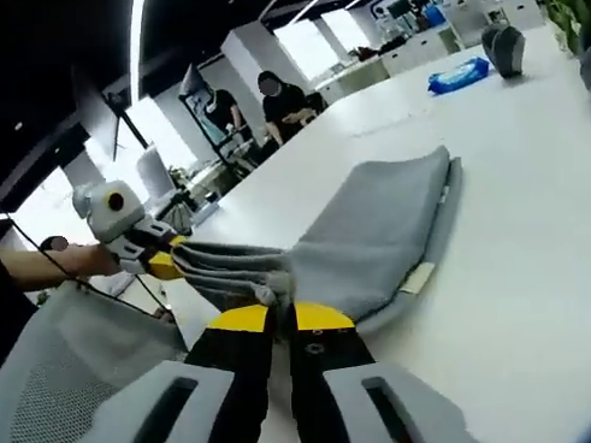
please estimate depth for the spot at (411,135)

42.9 centimeters

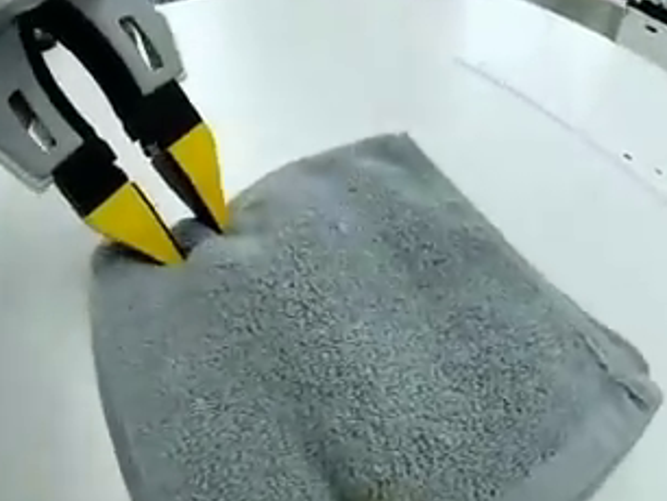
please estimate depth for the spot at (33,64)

13.2 centimeters

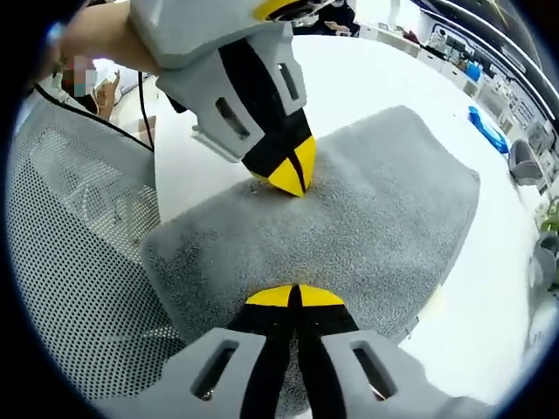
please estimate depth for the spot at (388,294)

11.0 centimeters

